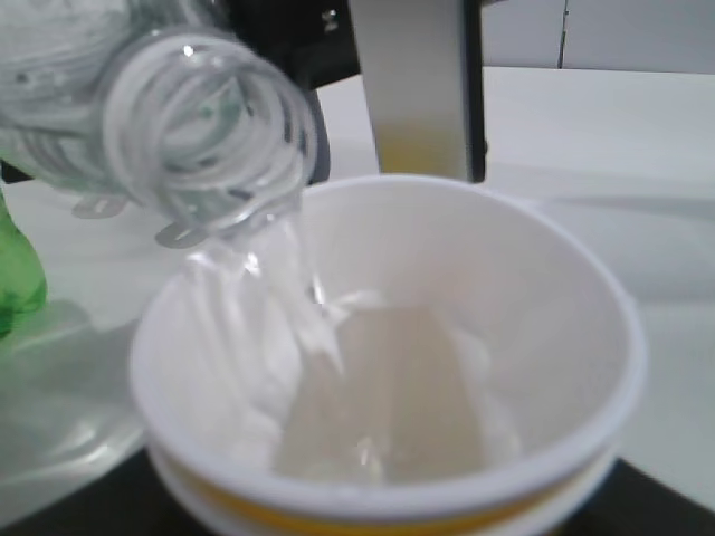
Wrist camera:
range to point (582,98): 534 mm
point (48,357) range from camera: 261 mm
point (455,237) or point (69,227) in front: point (455,237)
